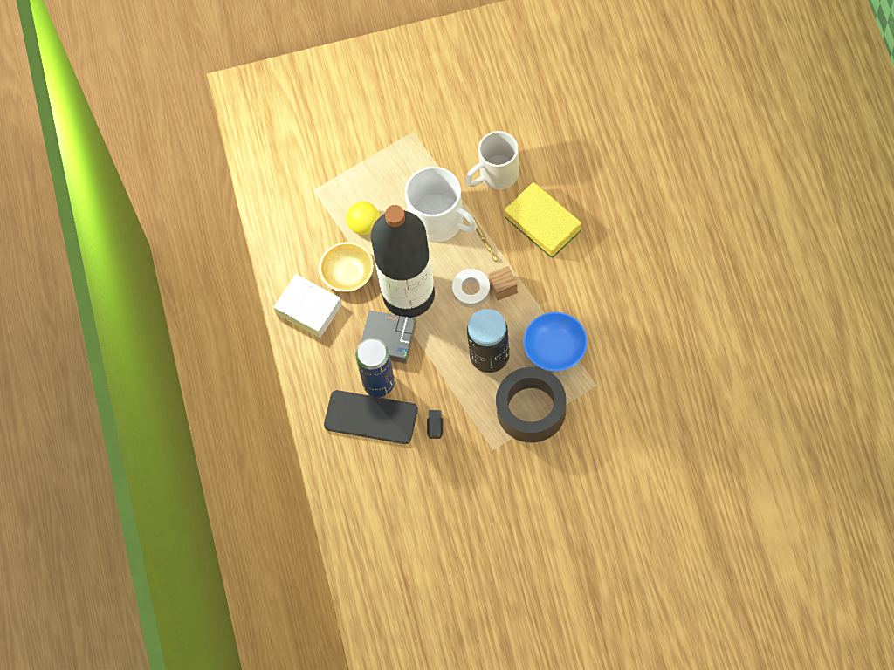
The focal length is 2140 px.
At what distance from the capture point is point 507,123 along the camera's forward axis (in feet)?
12.110

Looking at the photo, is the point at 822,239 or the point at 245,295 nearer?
the point at 822,239

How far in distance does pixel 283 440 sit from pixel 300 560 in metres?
0.246

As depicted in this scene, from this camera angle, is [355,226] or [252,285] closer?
[355,226]

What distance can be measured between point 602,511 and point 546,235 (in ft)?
1.576

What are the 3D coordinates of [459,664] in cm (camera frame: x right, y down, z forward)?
(2.0, 51.4, 333.6)

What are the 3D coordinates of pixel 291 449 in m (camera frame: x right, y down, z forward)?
(-0.302, 0.222, 4.148)

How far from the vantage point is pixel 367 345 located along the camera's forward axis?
3403 millimetres

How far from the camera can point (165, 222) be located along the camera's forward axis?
434.8 centimetres

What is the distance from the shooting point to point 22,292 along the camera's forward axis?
14.126 ft

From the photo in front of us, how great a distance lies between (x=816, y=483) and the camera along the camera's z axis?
3.416 m

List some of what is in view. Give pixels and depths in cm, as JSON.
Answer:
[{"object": "sponge", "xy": [542, 220], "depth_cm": 358.3}, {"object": "mug", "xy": [496, 161], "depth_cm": 366.0}]

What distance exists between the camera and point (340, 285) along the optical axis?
11.760 feet

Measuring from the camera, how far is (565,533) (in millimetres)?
3407

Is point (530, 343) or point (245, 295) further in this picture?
point (245, 295)

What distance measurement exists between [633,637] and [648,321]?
1.754 feet

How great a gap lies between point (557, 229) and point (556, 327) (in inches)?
6.61

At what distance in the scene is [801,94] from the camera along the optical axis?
12.080 feet
